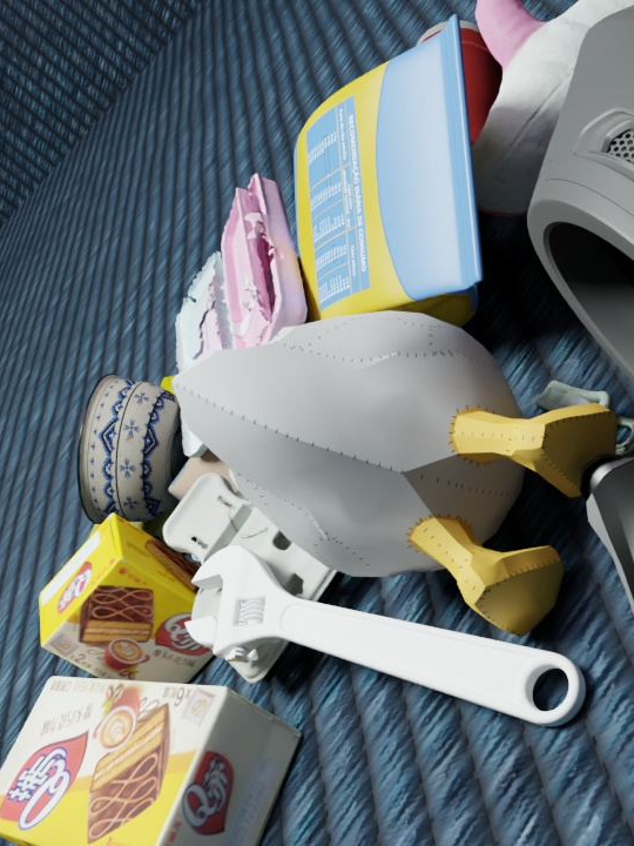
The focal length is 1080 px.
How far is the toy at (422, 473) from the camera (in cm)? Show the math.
Edges: (180, 411), (560, 560)
Physical size ≈ 22.4 cm
Size in the image = sqrt((560 - 180)^2 + (560 - 411)^2) = 408 px
Distance from the camera = focal length * physical size / size in the image = 1080 * 22.4 / 408 = 59.3 cm
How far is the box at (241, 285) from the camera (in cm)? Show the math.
Edges: (255, 174), (255, 346)
Physical size ≈ 12.8 cm
Size in the image = 346 - 174 = 172 px
Distance from the camera = focal length * physical size / size in the image = 1080 * 12.8 / 172 = 80.4 cm
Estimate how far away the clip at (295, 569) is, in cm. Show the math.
Edges: (188, 489), (316, 600)
Physical size ≈ 11.1 cm
Size in the image = sqrt((316 - 188)^2 + (600 - 489)^2) = 169 px
Distance from the camera = focal length * physical size / size in the image = 1080 * 11.1 / 169 = 70.9 cm
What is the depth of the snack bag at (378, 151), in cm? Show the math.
Edges: (442, 23), (465, 322)
Physical size ≈ 19.2 cm
Size in the image = sqrt((465 - 442)^2 + (322 - 23)^2) = 300 px
Distance from the camera = focal length * physical size / size in the image = 1080 * 19.2 / 300 = 69.1 cm
